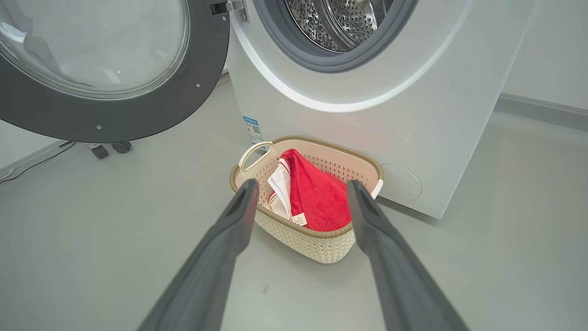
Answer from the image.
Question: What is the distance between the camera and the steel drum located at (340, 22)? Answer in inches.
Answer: In camera coordinates, the steel drum located at (340, 22) has a depth of 15 inches.

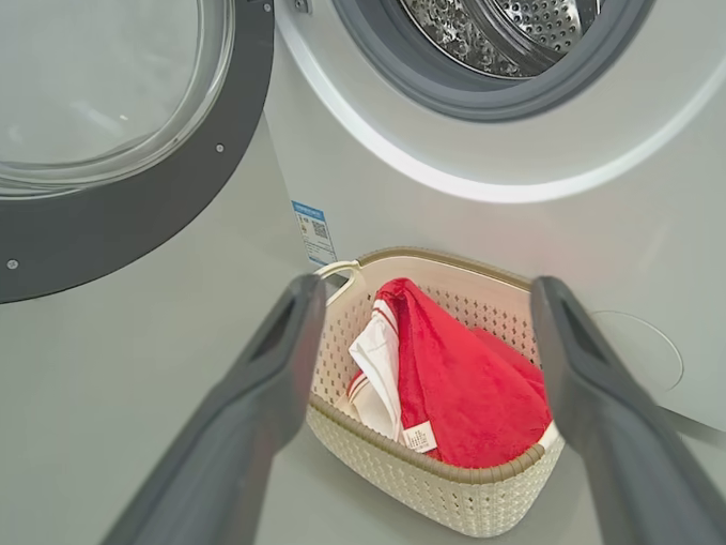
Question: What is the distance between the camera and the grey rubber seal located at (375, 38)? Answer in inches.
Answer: In camera coordinates, the grey rubber seal located at (375, 38) has a depth of 20 inches.

